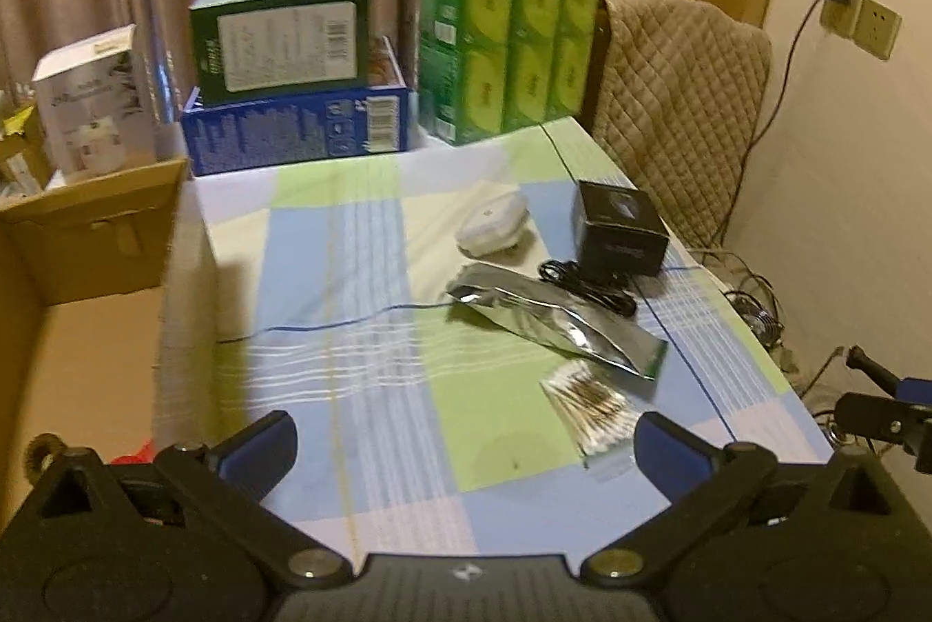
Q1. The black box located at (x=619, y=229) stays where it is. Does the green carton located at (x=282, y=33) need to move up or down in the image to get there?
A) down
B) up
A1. A)

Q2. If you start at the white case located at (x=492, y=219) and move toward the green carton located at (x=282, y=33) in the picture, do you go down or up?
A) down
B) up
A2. B)

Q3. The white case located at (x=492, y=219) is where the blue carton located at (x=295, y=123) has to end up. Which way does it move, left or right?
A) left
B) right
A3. B)

